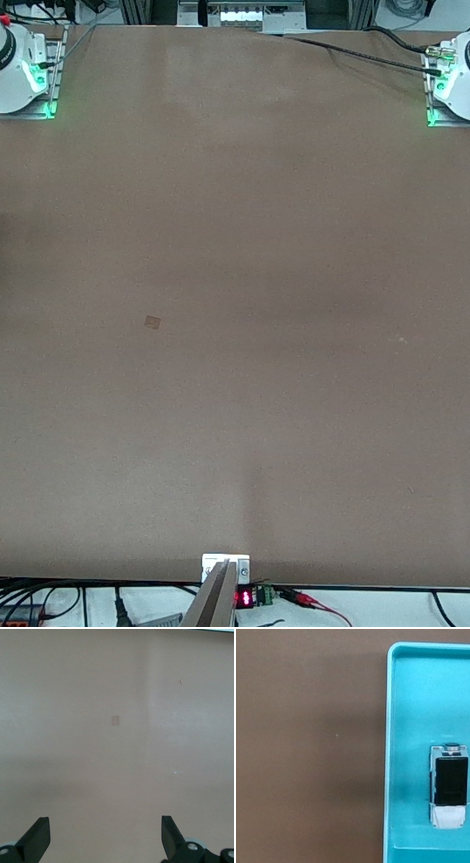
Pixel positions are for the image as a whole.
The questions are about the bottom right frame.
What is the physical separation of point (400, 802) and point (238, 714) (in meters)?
0.27

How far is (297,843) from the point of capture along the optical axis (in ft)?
1.95

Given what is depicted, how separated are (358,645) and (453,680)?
137 millimetres

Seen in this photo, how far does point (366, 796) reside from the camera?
565mm

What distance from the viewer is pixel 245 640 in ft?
1.73

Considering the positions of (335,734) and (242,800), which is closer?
(335,734)

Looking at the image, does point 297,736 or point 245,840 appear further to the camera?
point 245,840

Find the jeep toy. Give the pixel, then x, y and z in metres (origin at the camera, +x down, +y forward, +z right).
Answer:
[448, 789], at (0.059, 0.499, 0.131)

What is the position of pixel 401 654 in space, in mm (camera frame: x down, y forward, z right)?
(-123, 509, 66)

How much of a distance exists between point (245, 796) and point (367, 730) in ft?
0.70

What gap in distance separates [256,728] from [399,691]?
8.31 inches

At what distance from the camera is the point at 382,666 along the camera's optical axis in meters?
0.52

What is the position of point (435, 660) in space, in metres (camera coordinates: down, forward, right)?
(-0.116, 0.507, 0.113)

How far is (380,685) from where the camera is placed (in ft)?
1.72

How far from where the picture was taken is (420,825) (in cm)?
56.7

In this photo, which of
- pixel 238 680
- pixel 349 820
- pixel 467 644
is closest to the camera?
pixel 467 644

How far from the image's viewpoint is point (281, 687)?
537mm

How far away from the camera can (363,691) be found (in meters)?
0.53
